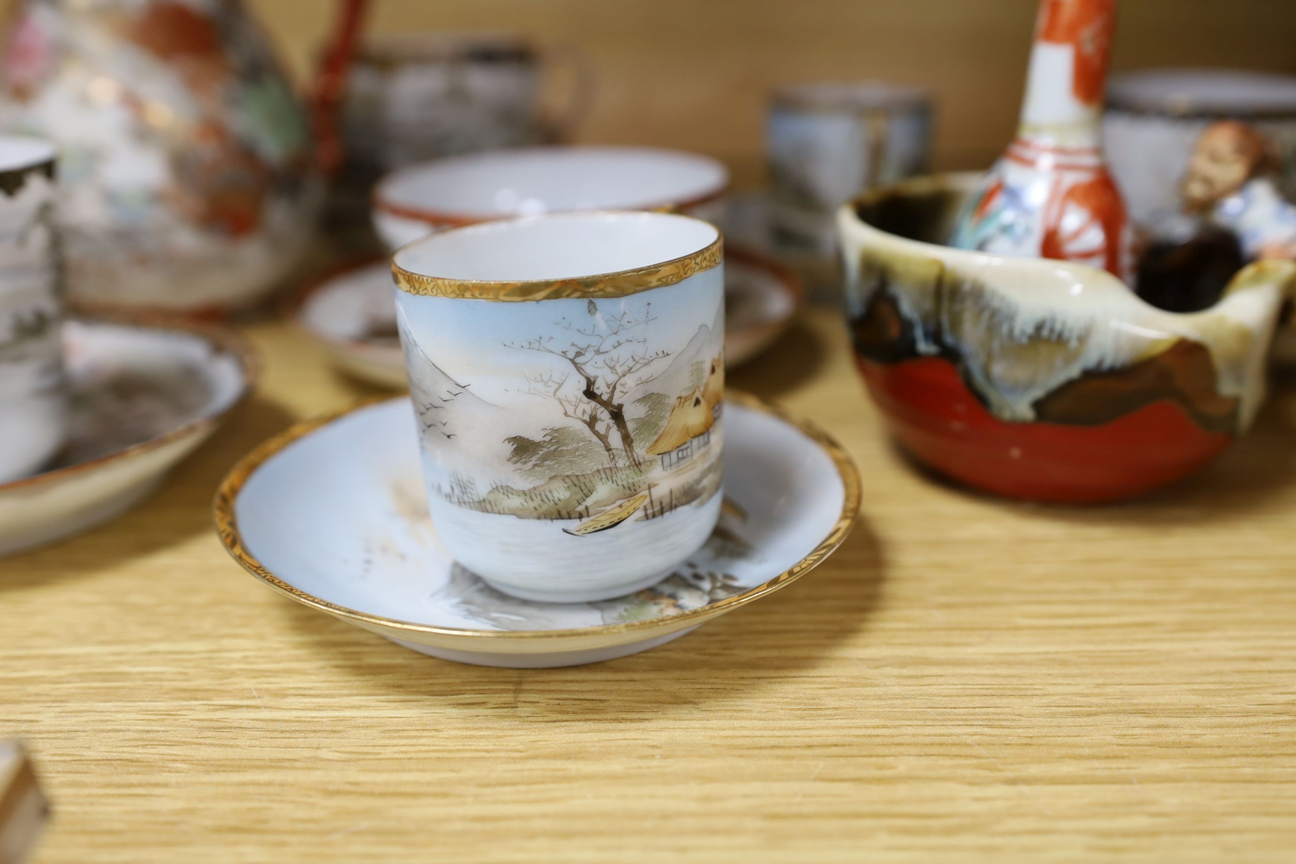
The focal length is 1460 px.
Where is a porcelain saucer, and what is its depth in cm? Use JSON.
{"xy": [433, 606], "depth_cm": 26.4}
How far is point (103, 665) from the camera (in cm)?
26.2
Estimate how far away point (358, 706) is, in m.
0.247
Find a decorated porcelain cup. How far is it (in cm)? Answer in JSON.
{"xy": [567, 395], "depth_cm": 23.9}
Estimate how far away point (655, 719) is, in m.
0.242
